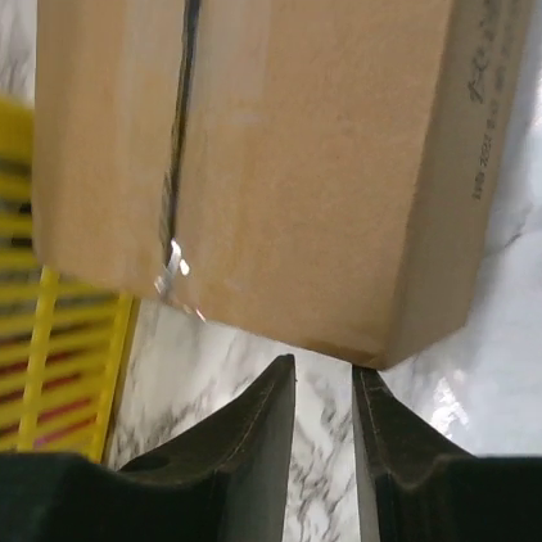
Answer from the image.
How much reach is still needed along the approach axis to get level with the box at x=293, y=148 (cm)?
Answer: 3.6 cm
